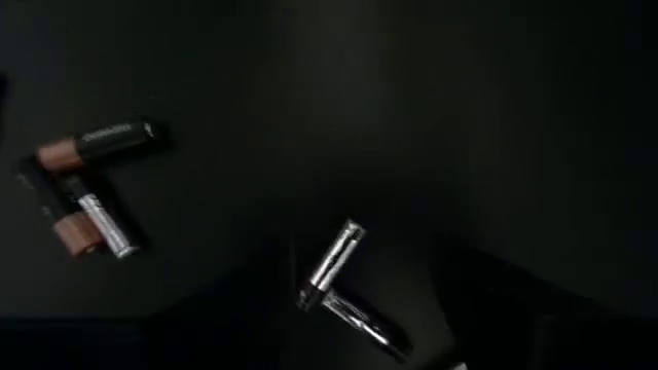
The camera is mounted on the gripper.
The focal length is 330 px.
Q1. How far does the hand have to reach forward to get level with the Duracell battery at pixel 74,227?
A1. around 3.1 cm

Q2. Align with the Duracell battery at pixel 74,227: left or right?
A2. left

